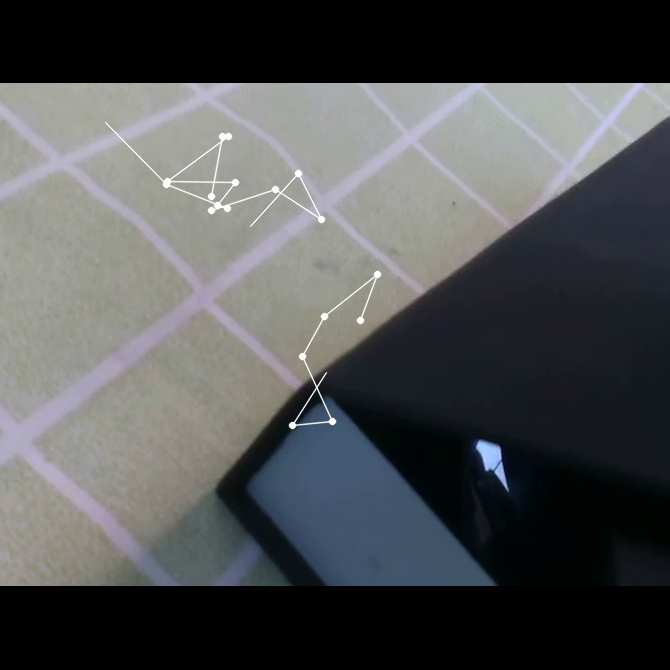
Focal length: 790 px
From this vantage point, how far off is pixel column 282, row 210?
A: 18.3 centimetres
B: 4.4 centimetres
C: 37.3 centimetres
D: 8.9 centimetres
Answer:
A: 18.3 centimetres
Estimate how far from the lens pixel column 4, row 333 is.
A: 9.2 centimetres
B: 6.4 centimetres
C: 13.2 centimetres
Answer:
C: 13.2 centimetres
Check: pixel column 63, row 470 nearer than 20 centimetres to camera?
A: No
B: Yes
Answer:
B: Yes
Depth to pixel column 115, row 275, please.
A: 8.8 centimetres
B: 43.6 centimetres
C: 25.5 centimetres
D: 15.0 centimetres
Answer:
D: 15.0 centimetres
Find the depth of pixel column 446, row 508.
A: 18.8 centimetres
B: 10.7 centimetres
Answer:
B: 10.7 centimetres
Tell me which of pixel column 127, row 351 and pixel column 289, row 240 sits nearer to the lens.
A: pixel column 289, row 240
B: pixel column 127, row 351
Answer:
B: pixel column 127, row 351
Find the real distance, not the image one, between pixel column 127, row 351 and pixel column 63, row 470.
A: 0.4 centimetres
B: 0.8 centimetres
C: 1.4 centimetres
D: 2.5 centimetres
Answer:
D: 2.5 centimetres
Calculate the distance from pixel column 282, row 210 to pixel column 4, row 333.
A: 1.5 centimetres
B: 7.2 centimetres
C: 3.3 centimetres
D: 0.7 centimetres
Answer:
B: 7.2 centimetres
